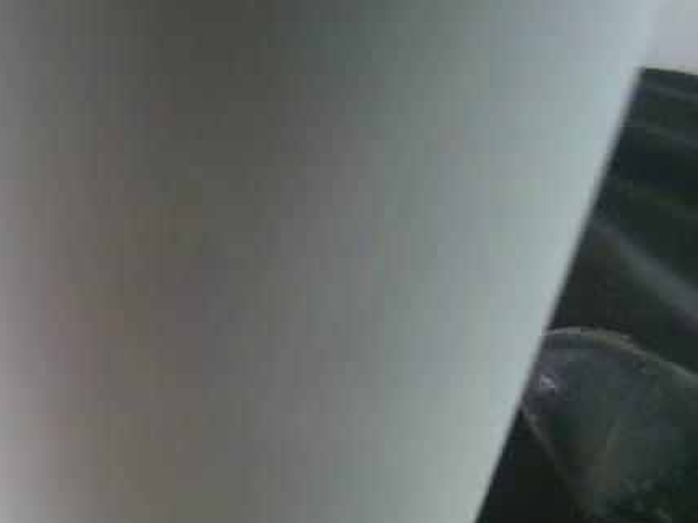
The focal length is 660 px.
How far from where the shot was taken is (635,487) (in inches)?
2.64

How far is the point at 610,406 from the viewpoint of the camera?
0.232 ft

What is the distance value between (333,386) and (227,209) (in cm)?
1.5

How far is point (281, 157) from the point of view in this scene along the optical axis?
0.130 feet

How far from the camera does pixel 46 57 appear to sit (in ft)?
0.12

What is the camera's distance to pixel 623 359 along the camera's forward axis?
71 millimetres

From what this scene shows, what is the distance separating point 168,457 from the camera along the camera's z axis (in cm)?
4.7

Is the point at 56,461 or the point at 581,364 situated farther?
the point at 581,364

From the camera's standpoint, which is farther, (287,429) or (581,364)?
(581,364)

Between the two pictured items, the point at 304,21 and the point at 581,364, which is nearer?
the point at 304,21

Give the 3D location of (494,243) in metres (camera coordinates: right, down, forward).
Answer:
(0.011, -0.001, 0.051)

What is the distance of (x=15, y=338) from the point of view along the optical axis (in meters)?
0.04

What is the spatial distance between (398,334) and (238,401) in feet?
0.04

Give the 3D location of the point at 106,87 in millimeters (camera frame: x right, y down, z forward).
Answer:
(-14, -10, 36)

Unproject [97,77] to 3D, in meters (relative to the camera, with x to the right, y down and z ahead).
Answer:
(-0.014, -0.010, 0.036)

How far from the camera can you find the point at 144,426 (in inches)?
1.81

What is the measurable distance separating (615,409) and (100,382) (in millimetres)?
52

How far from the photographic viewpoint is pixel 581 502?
0.250 feet

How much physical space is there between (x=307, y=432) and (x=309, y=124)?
2.3 cm
